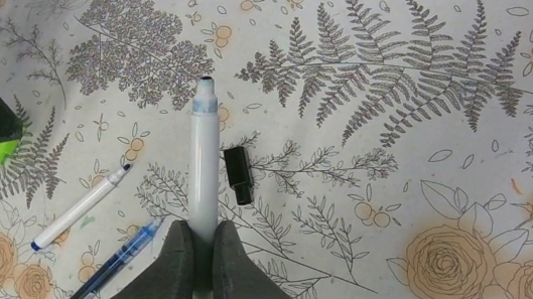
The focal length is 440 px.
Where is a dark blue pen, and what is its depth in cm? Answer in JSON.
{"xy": [138, 238], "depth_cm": 27.0}
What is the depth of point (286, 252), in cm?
24.5
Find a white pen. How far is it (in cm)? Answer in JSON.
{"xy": [106, 186], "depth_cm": 29.0}
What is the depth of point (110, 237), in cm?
28.5
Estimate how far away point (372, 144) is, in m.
0.245
